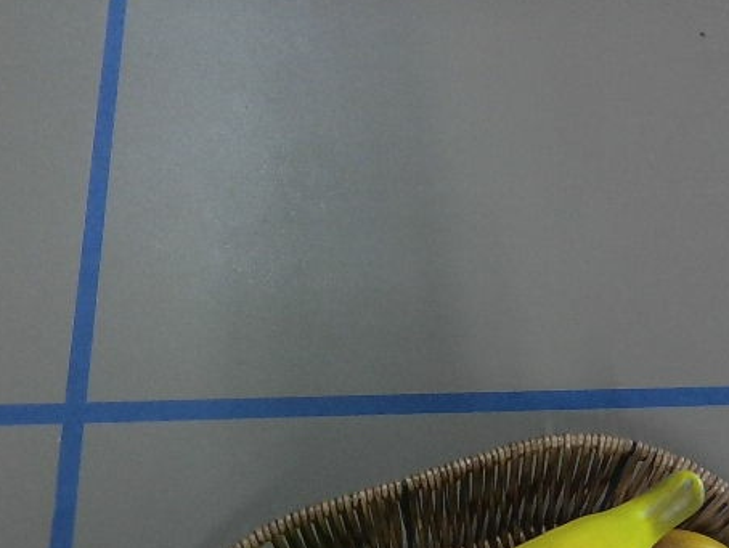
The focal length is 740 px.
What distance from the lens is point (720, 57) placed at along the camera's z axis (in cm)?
47.2

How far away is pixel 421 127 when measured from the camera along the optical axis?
434 millimetres

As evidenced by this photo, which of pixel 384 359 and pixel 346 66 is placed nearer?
pixel 384 359

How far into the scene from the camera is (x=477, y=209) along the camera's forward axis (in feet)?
1.369

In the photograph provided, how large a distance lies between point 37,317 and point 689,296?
1.136 ft

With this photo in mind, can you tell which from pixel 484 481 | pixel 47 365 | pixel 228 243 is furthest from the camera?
pixel 228 243

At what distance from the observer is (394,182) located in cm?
42.0

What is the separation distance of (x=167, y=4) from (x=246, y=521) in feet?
1.003

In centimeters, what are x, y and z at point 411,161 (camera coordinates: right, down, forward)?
(2.7, -6.5, 42.6)

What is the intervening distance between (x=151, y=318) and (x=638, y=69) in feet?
1.076

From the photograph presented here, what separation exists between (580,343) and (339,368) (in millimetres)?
129

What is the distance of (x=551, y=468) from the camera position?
339 mm

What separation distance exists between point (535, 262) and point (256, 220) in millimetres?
155

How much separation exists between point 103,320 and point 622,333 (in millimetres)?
272

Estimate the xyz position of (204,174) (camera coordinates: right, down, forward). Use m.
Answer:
(-0.088, -0.055, 0.413)

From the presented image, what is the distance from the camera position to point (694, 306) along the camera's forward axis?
0.405 metres

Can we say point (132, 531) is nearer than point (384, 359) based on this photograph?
Yes

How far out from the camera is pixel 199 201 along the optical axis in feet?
1.333

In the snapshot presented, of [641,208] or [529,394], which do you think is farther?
[641,208]

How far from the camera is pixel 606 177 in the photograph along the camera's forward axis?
431 millimetres

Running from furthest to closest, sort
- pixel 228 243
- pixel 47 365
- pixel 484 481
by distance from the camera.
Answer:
1. pixel 228 243
2. pixel 47 365
3. pixel 484 481

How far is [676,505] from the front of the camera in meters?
0.282

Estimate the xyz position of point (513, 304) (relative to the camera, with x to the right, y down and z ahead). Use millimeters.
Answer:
(80, 16, 398)
